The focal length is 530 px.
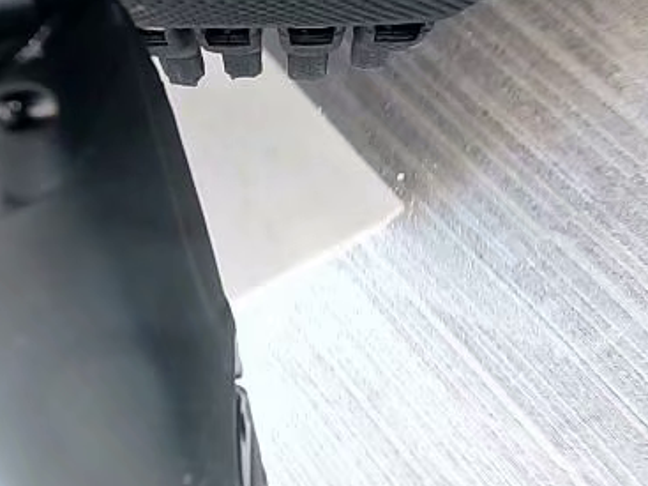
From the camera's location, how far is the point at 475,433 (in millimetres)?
728

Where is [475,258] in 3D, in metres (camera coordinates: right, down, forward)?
(0.175, 0.017, 0.649)

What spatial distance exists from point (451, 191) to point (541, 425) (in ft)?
0.95

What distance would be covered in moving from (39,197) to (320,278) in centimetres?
75.3

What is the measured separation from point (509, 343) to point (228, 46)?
2.035 ft

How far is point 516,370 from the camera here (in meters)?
0.67

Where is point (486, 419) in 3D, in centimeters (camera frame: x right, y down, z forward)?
(19.8, 21.6, 71.2)

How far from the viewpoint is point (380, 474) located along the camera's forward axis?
2.782 feet

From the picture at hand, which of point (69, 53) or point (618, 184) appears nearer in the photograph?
point (69, 53)

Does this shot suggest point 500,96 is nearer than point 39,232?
No

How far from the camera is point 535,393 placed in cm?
66.3

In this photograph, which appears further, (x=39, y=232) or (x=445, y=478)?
(x=445, y=478)

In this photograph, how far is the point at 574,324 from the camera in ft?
2.01

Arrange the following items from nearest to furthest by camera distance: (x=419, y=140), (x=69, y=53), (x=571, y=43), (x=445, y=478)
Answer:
(x=69, y=53)
(x=571, y=43)
(x=419, y=140)
(x=445, y=478)

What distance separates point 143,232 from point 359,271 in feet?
2.31

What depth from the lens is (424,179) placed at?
65.1cm

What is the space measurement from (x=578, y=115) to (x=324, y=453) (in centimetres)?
64.5

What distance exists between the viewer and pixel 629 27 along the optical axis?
493 mm

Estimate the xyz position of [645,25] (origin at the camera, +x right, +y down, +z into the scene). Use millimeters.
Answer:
(287, -196, 486)

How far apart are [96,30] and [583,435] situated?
0.71m

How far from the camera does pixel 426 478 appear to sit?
2.620 feet

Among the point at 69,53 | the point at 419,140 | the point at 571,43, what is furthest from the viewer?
the point at 419,140

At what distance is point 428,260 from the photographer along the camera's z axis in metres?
0.69
